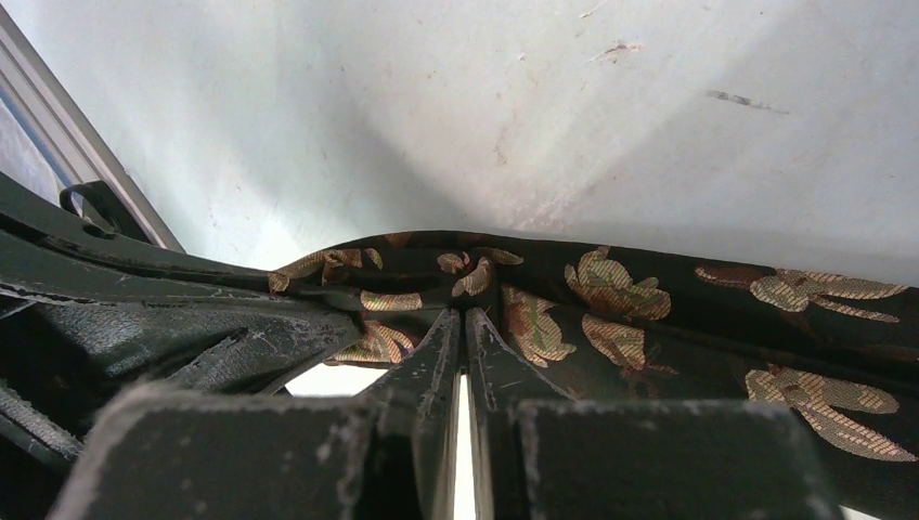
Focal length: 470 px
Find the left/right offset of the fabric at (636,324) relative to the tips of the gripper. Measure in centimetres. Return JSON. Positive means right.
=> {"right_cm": 4.8}
